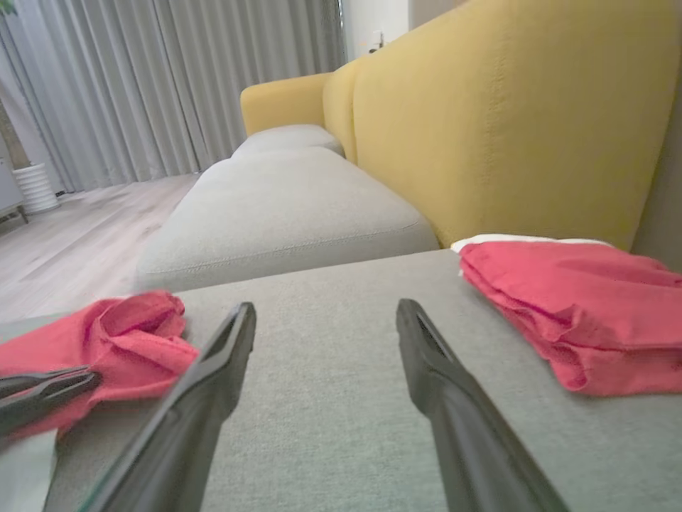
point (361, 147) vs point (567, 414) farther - Point (361, 147)
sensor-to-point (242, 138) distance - 3399 millimetres
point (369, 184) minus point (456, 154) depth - 238 millimetres
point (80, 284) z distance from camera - 1355 millimetres
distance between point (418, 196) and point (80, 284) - 1380 millimetres
